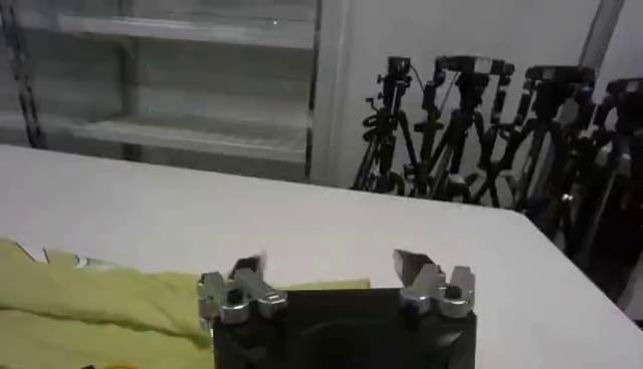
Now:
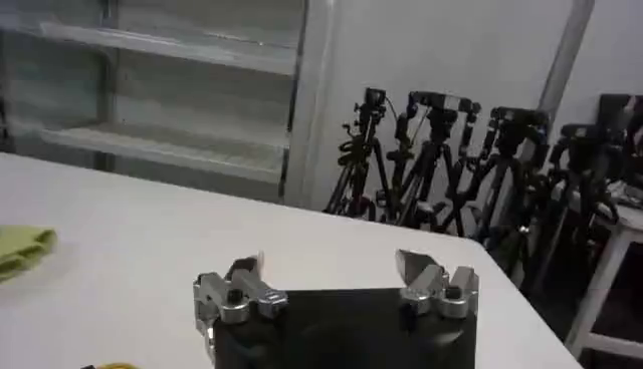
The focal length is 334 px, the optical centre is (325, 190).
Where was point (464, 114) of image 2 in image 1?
[496, 77]
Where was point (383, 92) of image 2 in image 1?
[407, 60]
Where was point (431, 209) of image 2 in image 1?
[463, 181]
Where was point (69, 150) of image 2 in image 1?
[99, 144]
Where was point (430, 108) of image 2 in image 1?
[459, 74]
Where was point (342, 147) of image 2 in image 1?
[366, 123]
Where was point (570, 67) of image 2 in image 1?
[618, 14]
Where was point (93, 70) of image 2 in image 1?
[114, 62]
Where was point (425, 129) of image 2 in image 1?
[454, 97]
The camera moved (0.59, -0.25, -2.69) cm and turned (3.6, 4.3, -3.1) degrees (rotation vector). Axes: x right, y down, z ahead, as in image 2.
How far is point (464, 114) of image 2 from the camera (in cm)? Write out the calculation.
Match in image 1: (496, 77)
Lens distortion: small
Corrected for the turn = (496, 77) rotated by (-3.6, -4.3, 3.1) degrees = (468, 112)
Parallax in x = 468 − 464 = 4 px, too small to triangulate
Depth ≈ 146.6 cm
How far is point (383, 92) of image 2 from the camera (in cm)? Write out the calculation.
Match in image 1: (407, 60)
Lens distortion: small
Corrected for the turn = (407, 60) rotated by (-3.6, -4.3, 3.1) degrees = (385, 89)
Parallax in y = 89 − 92 = -3 px, too small to triangulate
Depth ≈ 108.3 cm
